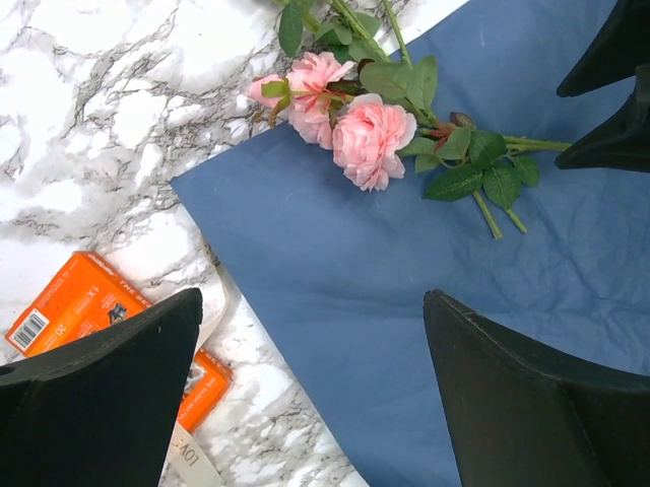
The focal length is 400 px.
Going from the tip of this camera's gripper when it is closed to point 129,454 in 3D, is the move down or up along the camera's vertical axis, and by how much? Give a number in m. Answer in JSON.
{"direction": "down", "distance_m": 0.032}

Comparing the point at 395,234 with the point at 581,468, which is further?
the point at 395,234

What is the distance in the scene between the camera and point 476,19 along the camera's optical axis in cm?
35.8

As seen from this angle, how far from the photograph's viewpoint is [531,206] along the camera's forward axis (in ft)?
1.19

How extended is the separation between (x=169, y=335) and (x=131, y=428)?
0.095 ft

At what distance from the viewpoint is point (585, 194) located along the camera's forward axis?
14.22 inches

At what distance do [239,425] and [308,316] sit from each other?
0.398 feet

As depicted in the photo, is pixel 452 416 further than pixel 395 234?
No

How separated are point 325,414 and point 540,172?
0.30m

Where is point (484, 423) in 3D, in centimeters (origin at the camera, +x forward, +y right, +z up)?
(9.4, 3.7, -4.2)

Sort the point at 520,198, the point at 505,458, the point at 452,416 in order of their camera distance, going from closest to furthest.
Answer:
the point at 505,458, the point at 452,416, the point at 520,198

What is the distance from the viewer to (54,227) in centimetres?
36.7

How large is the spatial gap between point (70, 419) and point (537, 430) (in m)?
0.09

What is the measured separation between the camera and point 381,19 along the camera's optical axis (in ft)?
1.19

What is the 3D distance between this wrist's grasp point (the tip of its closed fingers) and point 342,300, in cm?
21.9

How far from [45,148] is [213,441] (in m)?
0.32

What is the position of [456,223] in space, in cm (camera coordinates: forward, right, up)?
(36.3, 11.8, 2.3)

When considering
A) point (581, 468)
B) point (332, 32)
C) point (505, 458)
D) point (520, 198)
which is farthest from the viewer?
point (520, 198)

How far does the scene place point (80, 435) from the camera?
7.7cm

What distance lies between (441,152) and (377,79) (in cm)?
8.4

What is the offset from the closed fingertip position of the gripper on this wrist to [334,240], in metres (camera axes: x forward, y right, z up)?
(0.215, 0.013, 0.026)

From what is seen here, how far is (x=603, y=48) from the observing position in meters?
0.26

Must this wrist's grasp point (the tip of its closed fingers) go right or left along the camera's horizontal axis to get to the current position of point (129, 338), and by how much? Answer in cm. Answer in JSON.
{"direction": "left", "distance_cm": 4.2}

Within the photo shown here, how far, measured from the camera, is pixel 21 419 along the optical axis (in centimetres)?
6.3

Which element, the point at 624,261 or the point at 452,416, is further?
the point at 624,261

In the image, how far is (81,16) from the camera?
0.37m

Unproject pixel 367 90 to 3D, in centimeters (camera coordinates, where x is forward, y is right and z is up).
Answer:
(29.9, 3.0, 11.9)
